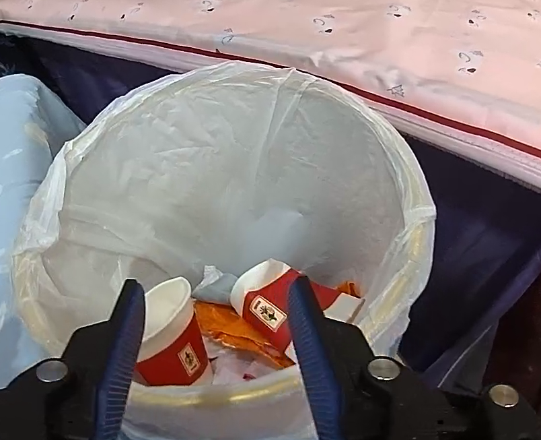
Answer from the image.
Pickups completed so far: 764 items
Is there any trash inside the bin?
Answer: Yes, there are some discarded items at the bottom of it.
How far does the white plastic liner at 213,166 sit from the spot at 323,259? No need to be exact.
Answer: approx 136 mm
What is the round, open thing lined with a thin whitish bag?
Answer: A trash bin
Depth to the spot at 315,259, please. No need to be exact.
Answer: 404 mm from the camera.
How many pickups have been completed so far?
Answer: 764 items
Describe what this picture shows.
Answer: A dark two-fingered gripper is held over a lined bin with red and white paper cups and an orange wrapper at the bottom, next to pale pink patterned fabric.
